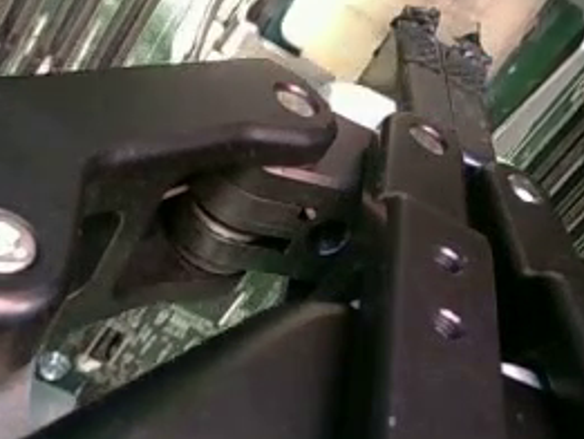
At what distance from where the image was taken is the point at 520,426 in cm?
8.7

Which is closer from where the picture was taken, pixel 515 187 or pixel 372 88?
pixel 515 187

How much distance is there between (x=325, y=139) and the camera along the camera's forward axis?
113 millimetres

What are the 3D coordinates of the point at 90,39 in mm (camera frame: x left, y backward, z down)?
(41, -183, -37)

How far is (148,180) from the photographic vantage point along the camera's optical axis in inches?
3.74

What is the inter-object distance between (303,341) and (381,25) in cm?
10.3

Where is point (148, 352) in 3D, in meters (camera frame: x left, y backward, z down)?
(0.037, -0.237, 0.034)

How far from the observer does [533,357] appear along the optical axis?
0.323ft

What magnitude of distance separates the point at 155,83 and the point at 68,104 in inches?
0.52

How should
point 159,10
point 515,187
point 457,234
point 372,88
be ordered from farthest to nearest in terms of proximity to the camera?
1. point 159,10
2. point 372,88
3. point 515,187
4. point 457,234

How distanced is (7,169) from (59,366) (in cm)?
17.0

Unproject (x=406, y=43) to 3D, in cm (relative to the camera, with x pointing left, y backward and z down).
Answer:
(-2.0, -15.2, -3.1)

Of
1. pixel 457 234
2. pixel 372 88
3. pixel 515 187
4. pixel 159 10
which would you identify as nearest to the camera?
pixel 457 234

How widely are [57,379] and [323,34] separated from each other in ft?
0.409

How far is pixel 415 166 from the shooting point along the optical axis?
11.3 centimetres

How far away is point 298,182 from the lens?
0.110 m

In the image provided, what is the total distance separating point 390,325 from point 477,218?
0.044 meters

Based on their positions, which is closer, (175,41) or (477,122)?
(477,122)

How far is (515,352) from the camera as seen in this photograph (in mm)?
103

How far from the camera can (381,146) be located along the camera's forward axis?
116 mm

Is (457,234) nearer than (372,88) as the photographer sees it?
Yes

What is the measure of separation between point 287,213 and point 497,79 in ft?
0.288

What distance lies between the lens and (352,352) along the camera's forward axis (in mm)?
83
